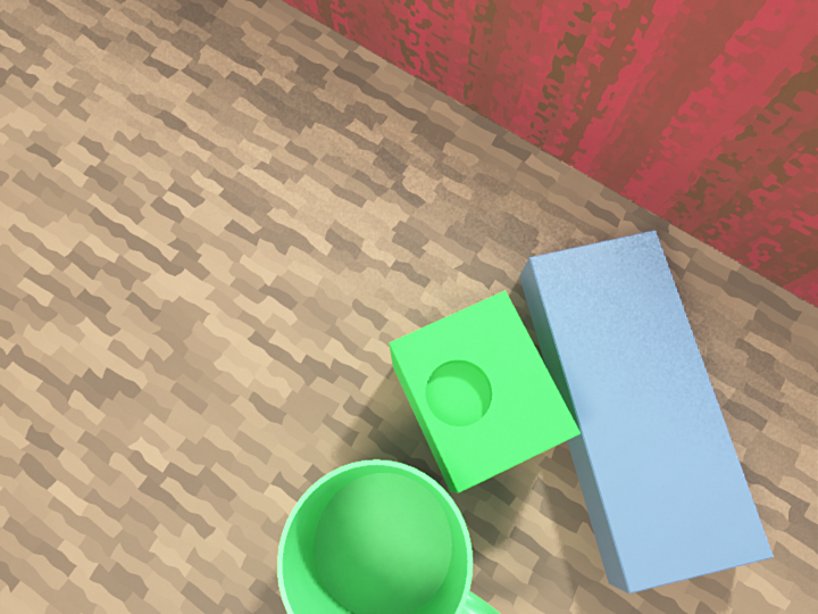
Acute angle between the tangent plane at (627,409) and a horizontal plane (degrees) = 0
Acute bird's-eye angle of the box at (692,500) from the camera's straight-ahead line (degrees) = 12
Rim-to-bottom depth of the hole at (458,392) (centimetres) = 1.0
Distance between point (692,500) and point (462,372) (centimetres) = 14.9
